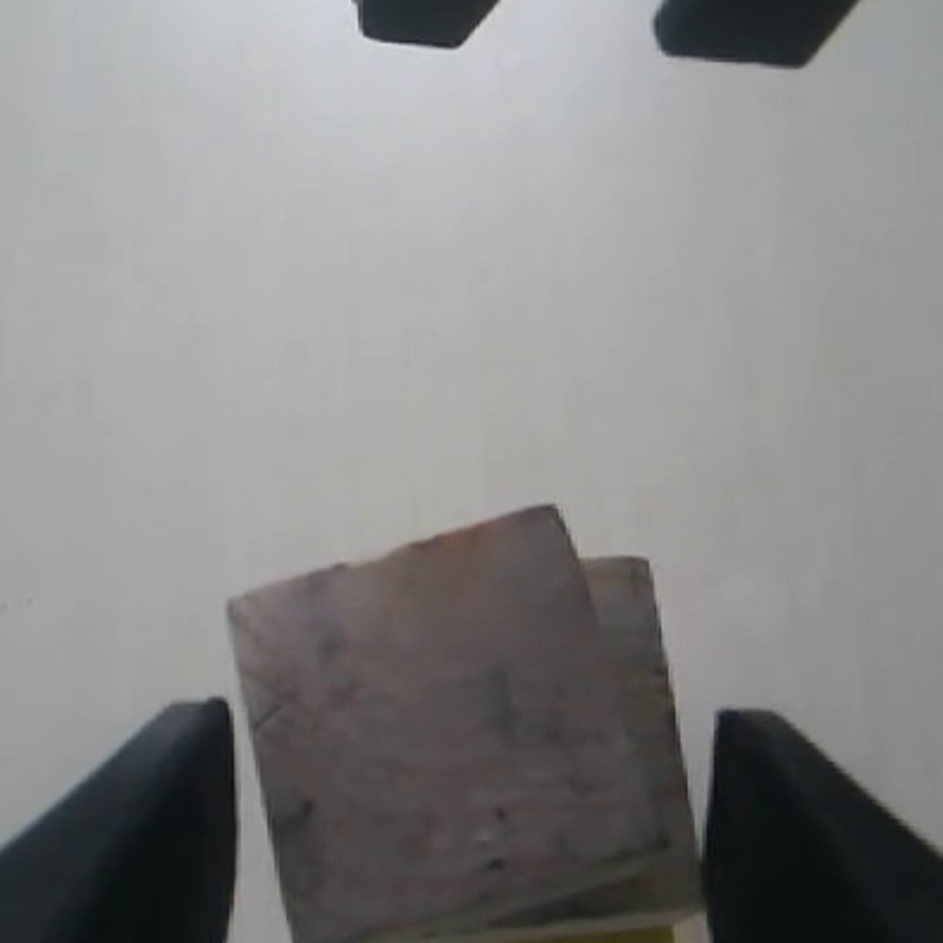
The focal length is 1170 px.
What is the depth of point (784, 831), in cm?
9.6
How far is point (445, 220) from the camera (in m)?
0.416
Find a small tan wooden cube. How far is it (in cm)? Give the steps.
Pixel: (457, 784)
Edge pixels: (384, 556), (492, 923)
Apparent size = √((492 − 384)² + (923 − 556)²) = 383 px
Real size ≈ 3.8 cm
Distance from the camera = focal length × real size ÷ apparent size = 1170 × 3.8 ÷ 383 = 11.6 cm
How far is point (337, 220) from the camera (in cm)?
41.8
